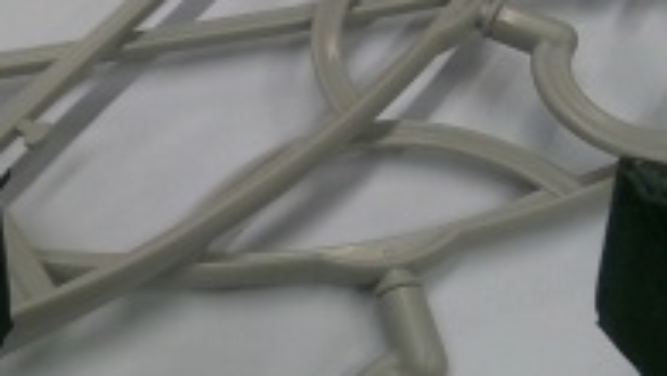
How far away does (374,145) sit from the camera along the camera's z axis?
0.760 ft

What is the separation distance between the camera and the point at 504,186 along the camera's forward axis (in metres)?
0.23

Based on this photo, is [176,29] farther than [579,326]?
Yes

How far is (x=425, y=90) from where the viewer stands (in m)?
0.25

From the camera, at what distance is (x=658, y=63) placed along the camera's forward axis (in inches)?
10.49

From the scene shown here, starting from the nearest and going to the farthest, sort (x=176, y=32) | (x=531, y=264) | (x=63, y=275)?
(x=63, y=275)
(x=531, y=264)
(x=176, y=32)

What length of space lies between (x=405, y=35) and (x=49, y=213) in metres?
0.14

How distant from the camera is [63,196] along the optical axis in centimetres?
22.1

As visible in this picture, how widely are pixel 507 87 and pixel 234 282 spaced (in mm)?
116

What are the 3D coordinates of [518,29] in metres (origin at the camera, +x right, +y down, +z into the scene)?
(0.056, -0.049, 0.236)

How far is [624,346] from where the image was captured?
9.9cm

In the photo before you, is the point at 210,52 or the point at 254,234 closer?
the point at 254,234

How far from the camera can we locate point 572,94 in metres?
0.22

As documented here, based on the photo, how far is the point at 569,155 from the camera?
0.24 metres

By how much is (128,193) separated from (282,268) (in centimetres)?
5.6

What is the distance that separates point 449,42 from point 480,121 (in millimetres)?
28

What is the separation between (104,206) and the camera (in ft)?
0.72

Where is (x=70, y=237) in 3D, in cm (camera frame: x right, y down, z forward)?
(-7.8, 1.5, 21.3)

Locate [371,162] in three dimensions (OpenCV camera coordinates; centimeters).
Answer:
(1.1, -0.8, 23.5)

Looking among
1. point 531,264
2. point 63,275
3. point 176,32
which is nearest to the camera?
point 63,275

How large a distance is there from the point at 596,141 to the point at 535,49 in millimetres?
36

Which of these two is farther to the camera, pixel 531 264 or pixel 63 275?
pixel 531 264

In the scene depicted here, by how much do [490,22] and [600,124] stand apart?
4.8cm
